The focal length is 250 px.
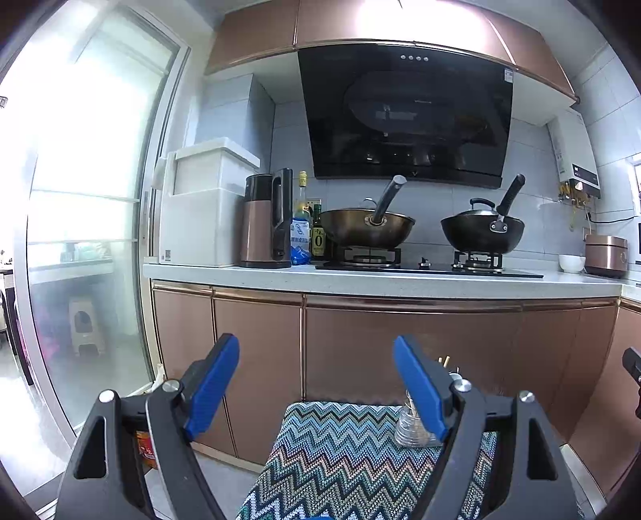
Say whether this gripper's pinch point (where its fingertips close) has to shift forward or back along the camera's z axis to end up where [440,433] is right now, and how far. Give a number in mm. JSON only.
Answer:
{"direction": "back", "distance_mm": 71}

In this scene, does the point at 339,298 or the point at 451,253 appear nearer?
the point at 339,298

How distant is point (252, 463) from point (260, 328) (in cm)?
59.1

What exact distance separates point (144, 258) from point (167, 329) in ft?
0.849

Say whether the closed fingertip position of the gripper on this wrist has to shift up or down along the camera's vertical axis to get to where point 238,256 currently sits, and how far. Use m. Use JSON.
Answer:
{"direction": "up", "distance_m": 0.072}

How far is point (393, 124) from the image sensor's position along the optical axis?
2.405 ft

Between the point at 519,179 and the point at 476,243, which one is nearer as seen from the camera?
the point at 519,179

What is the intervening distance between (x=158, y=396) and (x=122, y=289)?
1024 mm

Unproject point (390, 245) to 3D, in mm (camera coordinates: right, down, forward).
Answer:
(241, -79, 789)

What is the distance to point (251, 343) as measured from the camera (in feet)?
2.036

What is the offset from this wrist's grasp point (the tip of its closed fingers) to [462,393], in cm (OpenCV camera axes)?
(5.1, 0.8, -6.4)

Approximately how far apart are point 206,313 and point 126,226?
22.03 inches

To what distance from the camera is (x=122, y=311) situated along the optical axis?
77.0 cm

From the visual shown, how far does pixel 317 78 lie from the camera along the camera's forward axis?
738 millimetres

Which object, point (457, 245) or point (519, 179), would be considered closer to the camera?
point (519, 179)

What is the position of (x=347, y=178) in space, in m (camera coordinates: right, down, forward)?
(0.140, -0.425, 1.095)

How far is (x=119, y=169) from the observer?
672 mm

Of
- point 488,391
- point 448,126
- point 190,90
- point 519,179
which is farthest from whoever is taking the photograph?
point 190,90

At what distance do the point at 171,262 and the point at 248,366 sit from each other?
388 millimetres

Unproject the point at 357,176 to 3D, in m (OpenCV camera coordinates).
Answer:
(0.182, -0.424, 1.060)

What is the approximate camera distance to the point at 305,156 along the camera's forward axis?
1.128 metres

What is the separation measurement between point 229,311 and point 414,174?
0.928 m

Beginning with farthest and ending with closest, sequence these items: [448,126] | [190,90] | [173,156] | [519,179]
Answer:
[190,90] > [448,126] > [173,156] > [519,179]

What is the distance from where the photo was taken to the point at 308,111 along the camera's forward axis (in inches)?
33.70

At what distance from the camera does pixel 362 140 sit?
0.920 m

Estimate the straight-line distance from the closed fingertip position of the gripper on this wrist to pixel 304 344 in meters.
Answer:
0.485

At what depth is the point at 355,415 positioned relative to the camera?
0.521 metres
